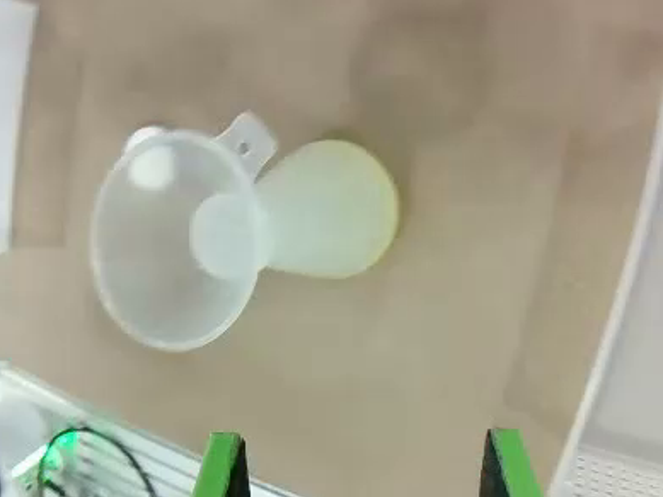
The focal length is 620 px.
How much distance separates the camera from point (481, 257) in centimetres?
44.4

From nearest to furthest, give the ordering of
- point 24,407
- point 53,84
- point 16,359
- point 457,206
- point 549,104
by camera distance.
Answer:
point 549,104 → point 457,206 → point 53,84 → point 16,359 → point 24,407

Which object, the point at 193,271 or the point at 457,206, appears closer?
the point at 193,271

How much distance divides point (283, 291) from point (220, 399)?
0.409 ft

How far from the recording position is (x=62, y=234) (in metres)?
0.588

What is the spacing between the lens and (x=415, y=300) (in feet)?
1.532

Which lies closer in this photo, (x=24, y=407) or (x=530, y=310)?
(x=530, y=310)

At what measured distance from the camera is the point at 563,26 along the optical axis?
1.310 feet

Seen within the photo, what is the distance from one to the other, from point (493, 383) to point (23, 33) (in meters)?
0.563

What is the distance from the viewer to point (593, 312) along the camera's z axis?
1.373 feet

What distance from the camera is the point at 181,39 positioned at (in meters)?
0.509

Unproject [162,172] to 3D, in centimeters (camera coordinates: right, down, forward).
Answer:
(-8.6, -4.0, 30.6)

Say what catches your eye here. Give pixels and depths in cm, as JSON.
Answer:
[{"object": "flask", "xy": [334, 210], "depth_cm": 44.7}, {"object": "funnel", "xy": [178, 261], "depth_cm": 32.5}]

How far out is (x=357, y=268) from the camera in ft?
1.511

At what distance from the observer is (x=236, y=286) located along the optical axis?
316 millimetres

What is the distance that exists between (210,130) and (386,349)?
234mm

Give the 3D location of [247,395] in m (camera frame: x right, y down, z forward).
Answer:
(-0.075, 0.130, 0.534)

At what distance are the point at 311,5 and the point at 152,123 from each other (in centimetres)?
17.7
